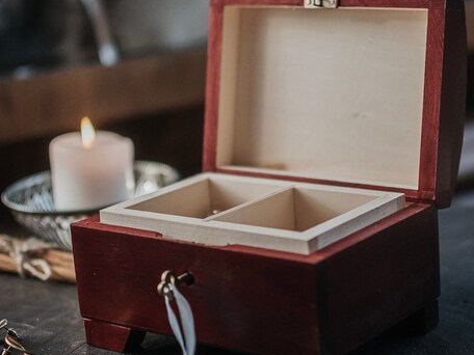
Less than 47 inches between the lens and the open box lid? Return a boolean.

True

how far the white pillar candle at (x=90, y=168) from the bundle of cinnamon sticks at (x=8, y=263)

3 inches.

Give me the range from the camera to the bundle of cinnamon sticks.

37 inches.

